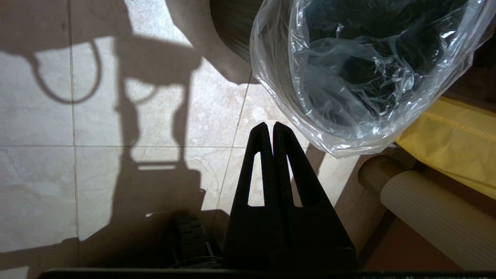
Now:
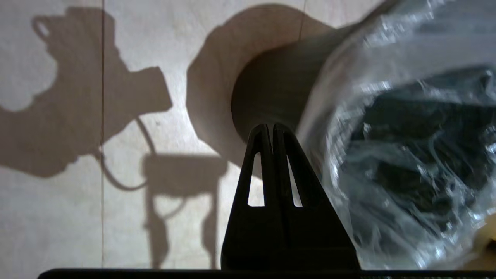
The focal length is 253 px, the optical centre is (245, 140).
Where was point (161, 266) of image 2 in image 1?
[132, 152]
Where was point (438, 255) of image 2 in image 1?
[374, 130]
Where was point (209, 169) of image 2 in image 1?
[183, 60]
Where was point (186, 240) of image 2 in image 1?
[157, 129]
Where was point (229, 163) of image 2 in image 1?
[203, 59]
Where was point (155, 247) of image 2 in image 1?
[125, 132]
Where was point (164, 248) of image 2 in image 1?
[135, 134]
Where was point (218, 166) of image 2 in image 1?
[192, 59]
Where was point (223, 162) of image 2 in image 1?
[197, 56]
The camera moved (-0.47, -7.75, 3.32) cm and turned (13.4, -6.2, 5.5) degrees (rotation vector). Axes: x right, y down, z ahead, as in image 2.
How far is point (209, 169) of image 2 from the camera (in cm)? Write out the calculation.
Match in image 1: (183, 60)
Lens distortion: small
Corrected for the turn = (183, 60) rotated by (-13.4, 6.2, -5.5) degrees = (209, 127)
Shift in y = 127 - 169 = -42 px
Pixels from centre = 127 - 140 = -13 px
Depth = (focal length · move down - pixels from centre · move ahead) / shift = (253 · (-7.75) - (-13) · 3.32) / (-42) = (-1960.75 - (-43.16)) / (-42) = -1917.59 / (-42) = 45.7 cm
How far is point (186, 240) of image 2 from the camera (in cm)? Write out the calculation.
Match in image 1: (157, 129)
Lens distortion: small
Corrected for the turn = (157, 129) rotated by (-13.4, 6.2, -5.5) degrees = (187, 195)
Shift in y = 195 - 240 = -45 px
Pixels from centre = 195 - 140 = 55 px
Depth = (focal length · move down - pixels from centre · move ahead) / shift = (253 · (-7.75) - 55 · 3.32) / (-45) = (-1960.75 - 182.6) / (-45) = -2143.35 / (-45) = 47.6 cm
